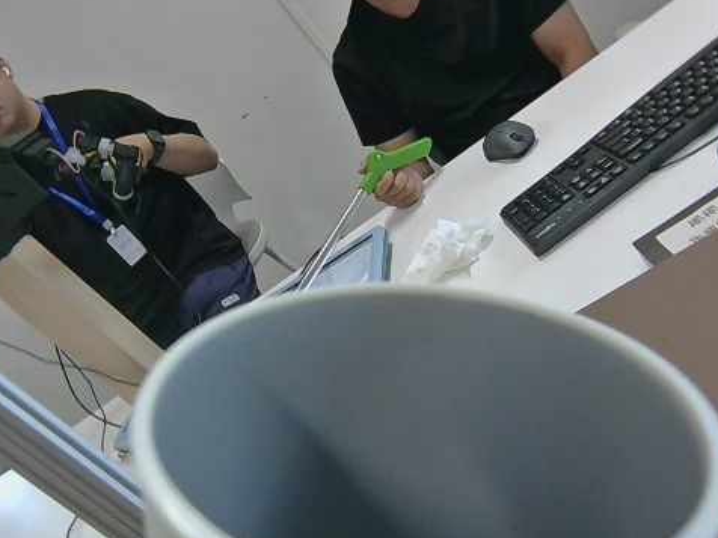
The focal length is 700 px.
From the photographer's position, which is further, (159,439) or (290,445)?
(290,445)

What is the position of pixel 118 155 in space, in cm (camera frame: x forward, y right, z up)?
(125.0, -43.8, 20.6)

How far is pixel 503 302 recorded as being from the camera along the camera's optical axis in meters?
0.13

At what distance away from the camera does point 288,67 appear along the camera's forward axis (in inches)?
92.46

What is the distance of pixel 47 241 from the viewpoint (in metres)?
1.55

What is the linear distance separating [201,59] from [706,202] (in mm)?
1919

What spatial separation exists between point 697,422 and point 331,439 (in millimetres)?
68

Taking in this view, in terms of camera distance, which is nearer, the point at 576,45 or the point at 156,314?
the point at 576,45

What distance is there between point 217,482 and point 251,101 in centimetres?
237.5

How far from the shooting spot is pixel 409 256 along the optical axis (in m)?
1.08

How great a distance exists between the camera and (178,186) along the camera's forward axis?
1644mm

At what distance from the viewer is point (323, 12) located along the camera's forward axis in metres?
2.28

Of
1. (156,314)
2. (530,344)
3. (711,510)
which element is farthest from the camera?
(156,314)

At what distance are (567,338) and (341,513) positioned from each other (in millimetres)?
61

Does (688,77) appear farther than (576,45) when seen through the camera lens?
No

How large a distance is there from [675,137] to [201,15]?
1809 mm

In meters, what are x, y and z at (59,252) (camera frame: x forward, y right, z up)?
(1.561, -0.683, 0.038)

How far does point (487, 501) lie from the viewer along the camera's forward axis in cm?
14.6

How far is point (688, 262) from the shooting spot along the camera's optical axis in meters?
0.55

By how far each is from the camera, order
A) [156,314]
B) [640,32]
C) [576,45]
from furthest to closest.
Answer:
[156,314] → [576,45] → [640,32]

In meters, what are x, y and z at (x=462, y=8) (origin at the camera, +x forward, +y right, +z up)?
(1.320, 0.194, 0.492)

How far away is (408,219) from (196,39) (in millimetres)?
1427

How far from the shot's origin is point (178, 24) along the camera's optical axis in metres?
2.26
